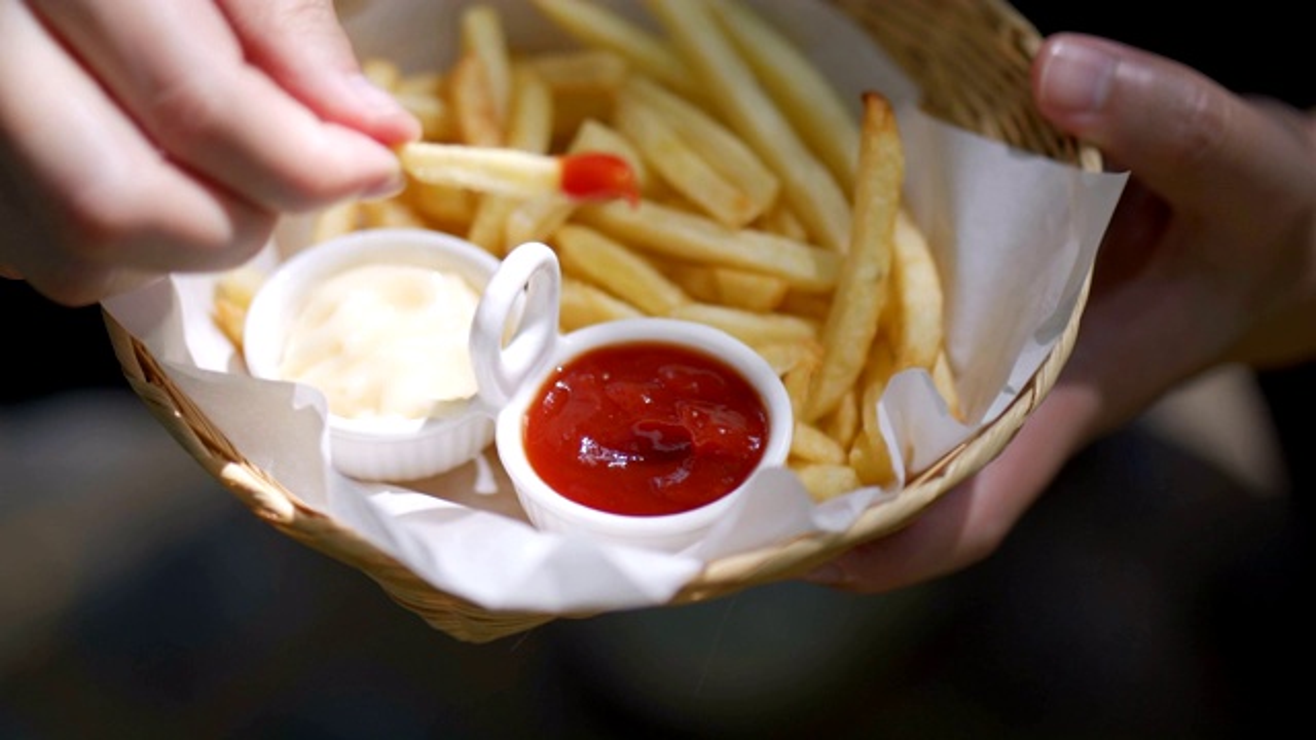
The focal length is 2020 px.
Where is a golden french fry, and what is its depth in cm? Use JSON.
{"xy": [862, 262], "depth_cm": 47.9}
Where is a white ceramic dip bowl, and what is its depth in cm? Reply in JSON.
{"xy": [537, 366], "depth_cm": 47.3}
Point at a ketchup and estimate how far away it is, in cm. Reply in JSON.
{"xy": [646, 428], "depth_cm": 46.2}
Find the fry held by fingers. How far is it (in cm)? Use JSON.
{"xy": [521, 171], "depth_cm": 45.5}
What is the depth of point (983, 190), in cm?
50.9
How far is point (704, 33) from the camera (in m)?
0.527
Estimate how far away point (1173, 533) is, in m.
0.595
